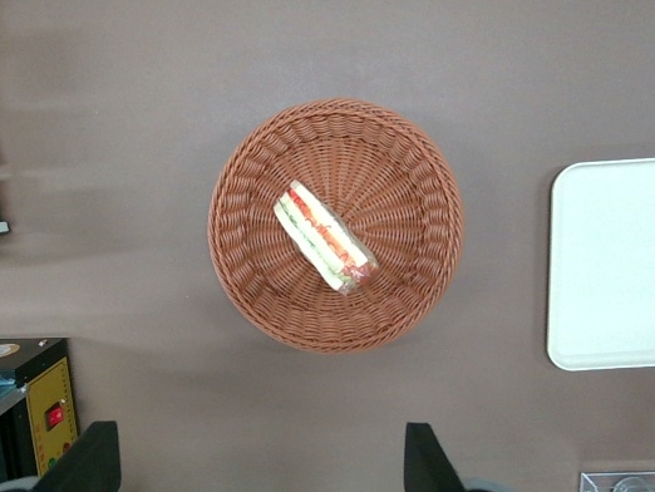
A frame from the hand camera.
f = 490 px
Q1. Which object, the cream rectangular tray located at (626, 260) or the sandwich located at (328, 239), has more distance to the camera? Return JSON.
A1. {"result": "cream rectangular tray"}

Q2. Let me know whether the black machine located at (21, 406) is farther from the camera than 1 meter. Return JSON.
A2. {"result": false}

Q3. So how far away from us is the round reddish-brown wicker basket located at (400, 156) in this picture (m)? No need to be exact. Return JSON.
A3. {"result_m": 0.58}

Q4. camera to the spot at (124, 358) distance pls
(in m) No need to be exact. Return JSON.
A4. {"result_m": 0.64}

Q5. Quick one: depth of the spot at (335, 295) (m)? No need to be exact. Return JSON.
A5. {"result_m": 0.62}

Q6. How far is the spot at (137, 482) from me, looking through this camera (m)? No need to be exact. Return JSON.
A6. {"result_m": 0.67}

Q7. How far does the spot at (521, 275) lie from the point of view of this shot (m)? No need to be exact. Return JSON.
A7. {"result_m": 0.63}

